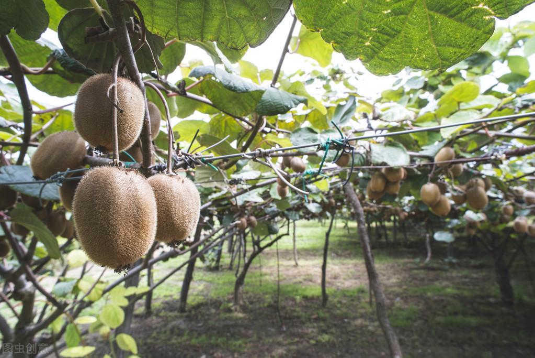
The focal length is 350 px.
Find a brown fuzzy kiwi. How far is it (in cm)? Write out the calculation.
Position in the image: (115, 215)
Opposite edges: (110, 167), (119, 268)
Span in pixels = sqrt((119 - 110)^2 + (268 - 167)^2) = 101 px
True span ≈ 6.6 cm
Depth = focal length * true span / span in pixels = 350 * 6.6 / 101 = 22.9 cm
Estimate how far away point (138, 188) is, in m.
0.237
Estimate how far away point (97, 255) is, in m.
0.231
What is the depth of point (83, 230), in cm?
23.0
